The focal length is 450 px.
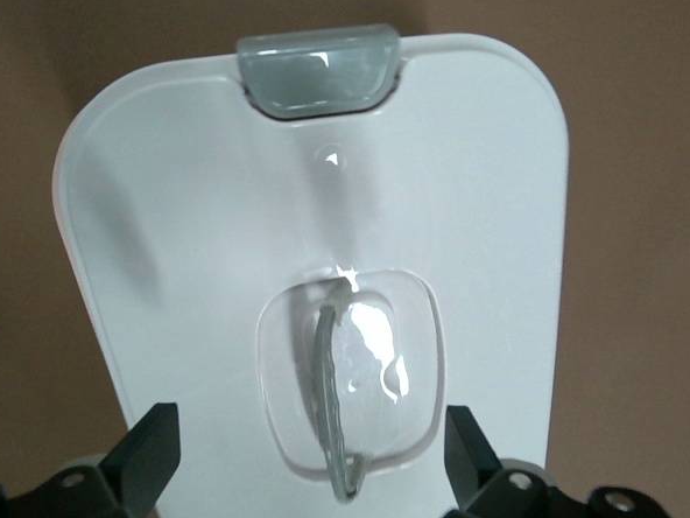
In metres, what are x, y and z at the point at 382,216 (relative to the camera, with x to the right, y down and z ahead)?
(0.019, -0.021, 0.227)

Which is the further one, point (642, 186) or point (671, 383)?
point (671, 383)

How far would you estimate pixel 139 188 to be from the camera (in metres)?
0.205

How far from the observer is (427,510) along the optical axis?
0.305 m

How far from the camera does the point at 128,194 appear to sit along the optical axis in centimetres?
20.5

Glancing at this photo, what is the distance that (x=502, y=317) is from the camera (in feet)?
0.850

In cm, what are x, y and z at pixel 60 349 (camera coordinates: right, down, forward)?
(-23.3, 7.4, 36.4)

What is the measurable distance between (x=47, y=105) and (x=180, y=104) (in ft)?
0.592

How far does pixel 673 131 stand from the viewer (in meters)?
0.369

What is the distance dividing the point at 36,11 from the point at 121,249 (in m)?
0.199

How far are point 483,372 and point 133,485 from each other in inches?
8.14

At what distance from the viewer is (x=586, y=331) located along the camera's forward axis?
0.423 metres

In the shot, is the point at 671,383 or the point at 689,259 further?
the point at 671,383

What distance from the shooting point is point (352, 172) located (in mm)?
217

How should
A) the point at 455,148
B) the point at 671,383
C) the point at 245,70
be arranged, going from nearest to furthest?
the point at 245,70, the point at 455,148, the point at 671,383

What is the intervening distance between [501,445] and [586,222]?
8.15 inches

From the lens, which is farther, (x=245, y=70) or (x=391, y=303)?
(x=391, y=303)

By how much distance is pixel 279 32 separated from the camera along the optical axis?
0.314 metres

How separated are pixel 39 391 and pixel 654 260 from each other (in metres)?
0.549

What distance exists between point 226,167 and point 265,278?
58 mm

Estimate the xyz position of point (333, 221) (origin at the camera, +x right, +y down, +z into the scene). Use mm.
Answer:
(-6, -19, 223)

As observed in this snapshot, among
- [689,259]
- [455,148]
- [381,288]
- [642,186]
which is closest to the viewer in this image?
[455,148]

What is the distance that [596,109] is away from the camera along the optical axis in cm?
35.5
